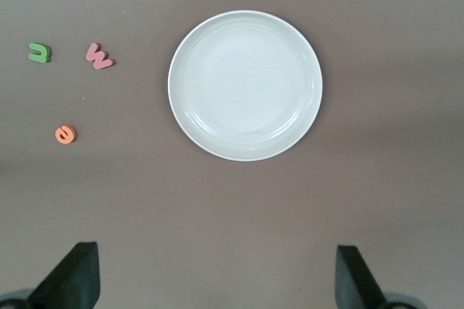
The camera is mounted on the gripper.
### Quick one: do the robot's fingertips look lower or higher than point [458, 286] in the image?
Higher

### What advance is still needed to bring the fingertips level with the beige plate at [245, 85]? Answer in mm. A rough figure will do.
382 millimetres

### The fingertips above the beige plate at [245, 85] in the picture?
No

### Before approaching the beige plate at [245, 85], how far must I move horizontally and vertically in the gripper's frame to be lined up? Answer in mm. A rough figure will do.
Right: 12 millimetres, up: 45 millimetres

